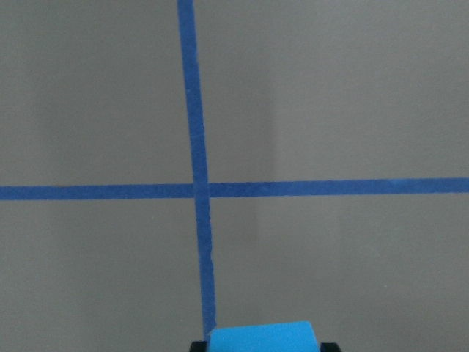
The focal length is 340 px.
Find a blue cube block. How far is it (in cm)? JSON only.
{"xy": [262, 337], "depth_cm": 14.9}
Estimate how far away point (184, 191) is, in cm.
22.6
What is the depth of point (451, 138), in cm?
21.0
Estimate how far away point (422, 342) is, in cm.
23.5
